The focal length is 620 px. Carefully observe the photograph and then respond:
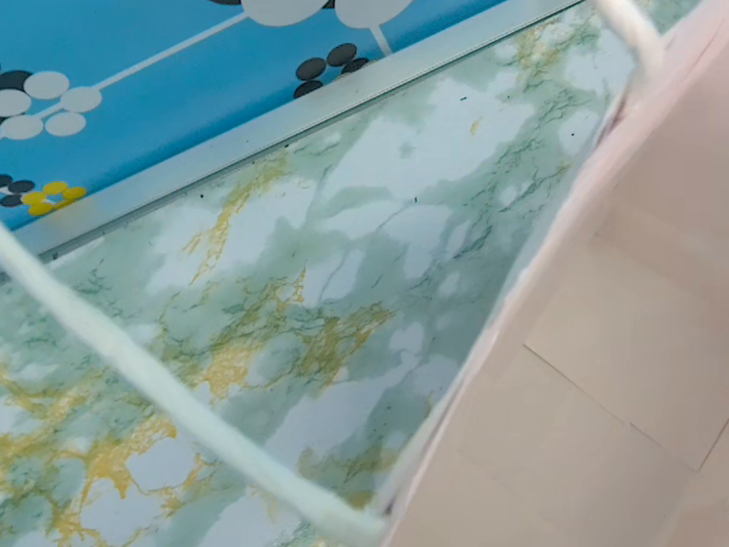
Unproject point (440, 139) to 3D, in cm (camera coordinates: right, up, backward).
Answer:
(4.7, 7.6, -36.6)

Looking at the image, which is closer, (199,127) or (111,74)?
(111,74)

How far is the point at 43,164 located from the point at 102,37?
0.103 metres

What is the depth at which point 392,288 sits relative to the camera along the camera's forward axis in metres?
0.355

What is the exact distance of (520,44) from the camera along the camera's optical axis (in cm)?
37.1

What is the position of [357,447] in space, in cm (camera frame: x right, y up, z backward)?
(-0.3, -8.7, -34.3)

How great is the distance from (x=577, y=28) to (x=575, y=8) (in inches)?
0.49

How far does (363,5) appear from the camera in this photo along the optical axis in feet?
1.158

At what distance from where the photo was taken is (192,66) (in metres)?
0.341

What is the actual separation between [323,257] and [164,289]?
0.097m

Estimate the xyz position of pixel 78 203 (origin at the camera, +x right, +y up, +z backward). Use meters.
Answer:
(-0.186, 0.045, -0.404)

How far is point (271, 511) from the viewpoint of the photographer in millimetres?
343

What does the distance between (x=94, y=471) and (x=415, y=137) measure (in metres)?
0.258

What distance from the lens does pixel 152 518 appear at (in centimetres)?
34.9

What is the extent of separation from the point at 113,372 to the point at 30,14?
18.7 centimetres

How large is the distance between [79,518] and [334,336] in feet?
0.559

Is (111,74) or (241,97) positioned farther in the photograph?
(241,97)

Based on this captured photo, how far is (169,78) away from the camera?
0.342m

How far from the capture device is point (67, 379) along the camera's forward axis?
0.367 metres

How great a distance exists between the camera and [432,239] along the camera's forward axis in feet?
1.172
